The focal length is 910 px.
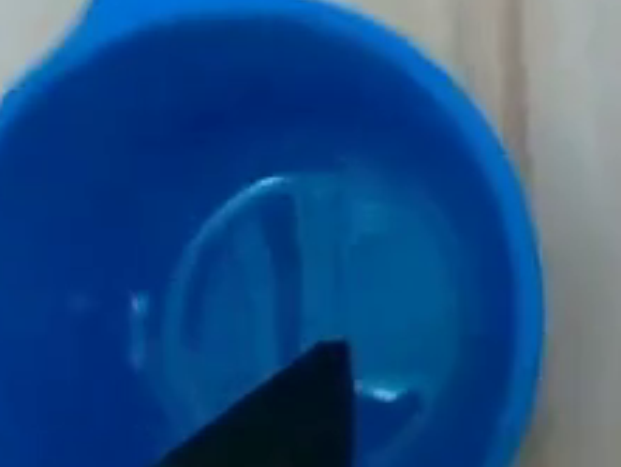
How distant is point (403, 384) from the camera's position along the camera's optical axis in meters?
0.148

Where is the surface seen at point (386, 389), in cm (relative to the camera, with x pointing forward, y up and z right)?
(14.8, -2.5, 1.3)

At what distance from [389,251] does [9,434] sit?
0.063 metres

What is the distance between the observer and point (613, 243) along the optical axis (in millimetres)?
145

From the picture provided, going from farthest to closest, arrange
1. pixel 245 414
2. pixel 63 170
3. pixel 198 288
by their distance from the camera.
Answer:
pixel 198 288, pixel 63 170, pixel 245 414

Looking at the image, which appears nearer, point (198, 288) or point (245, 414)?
point (245, 414)

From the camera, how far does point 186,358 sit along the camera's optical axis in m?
0.156

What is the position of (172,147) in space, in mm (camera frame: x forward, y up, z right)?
(143, 13, -21)

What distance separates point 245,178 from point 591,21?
65 millimetres

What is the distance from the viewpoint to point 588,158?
0.148 meters

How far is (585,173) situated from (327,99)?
0.152 feet

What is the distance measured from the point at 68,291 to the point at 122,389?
0.72 inches

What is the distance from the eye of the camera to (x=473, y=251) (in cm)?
14.3

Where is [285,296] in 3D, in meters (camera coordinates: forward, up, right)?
(0.155, -0.011, -0.004)

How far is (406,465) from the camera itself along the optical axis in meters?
0.140

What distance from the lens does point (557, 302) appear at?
0.481ft

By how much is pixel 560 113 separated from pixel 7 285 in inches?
3.57

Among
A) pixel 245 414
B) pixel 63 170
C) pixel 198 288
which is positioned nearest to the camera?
pixel 245 414

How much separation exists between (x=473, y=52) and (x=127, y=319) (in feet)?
0.241

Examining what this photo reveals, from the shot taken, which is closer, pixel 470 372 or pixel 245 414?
pixel 245 414

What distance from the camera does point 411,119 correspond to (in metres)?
0.124

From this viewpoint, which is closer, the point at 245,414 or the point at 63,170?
the point at 245,414

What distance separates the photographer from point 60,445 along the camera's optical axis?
5.28 inches
